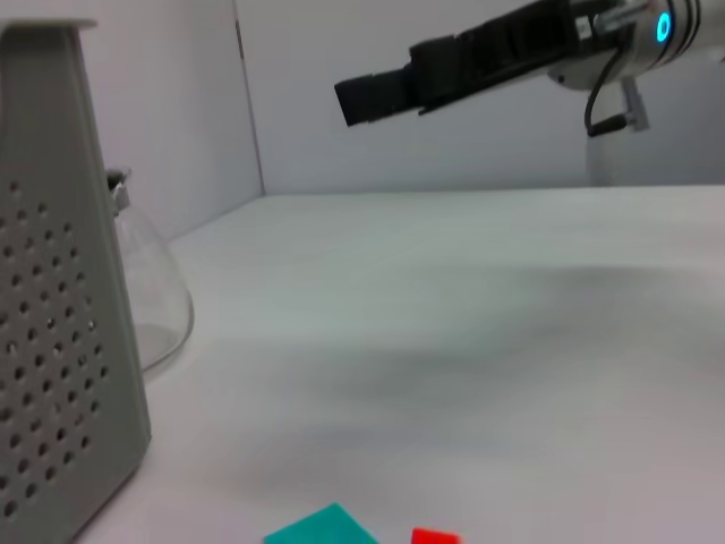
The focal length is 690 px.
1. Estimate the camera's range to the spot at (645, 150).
0.727m
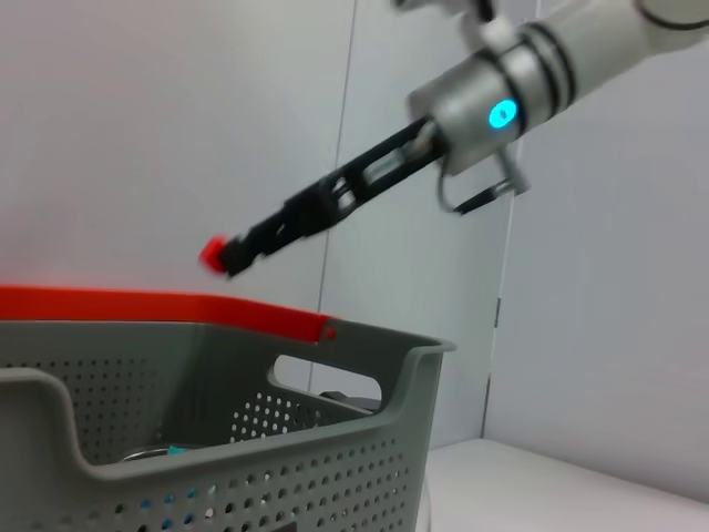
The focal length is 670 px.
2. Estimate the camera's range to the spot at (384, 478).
0.380m
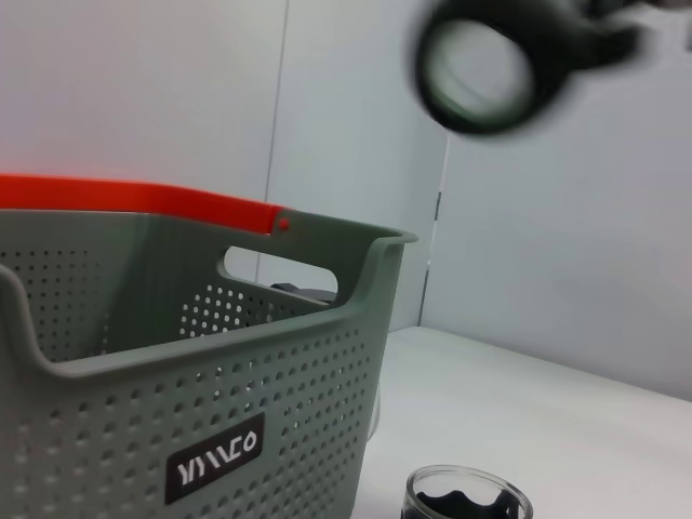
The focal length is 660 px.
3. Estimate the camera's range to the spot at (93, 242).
0.500m
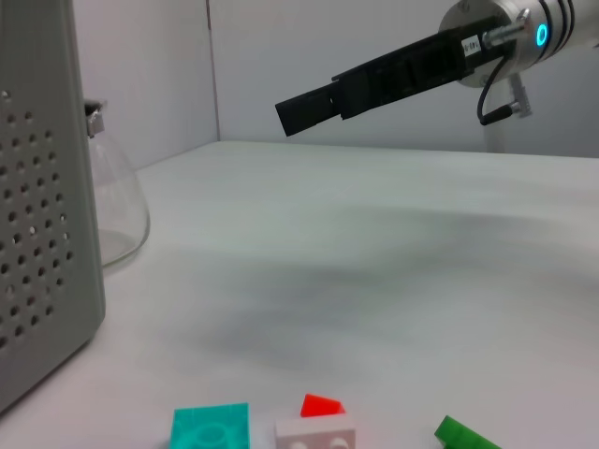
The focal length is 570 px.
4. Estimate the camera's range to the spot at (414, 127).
0.779m
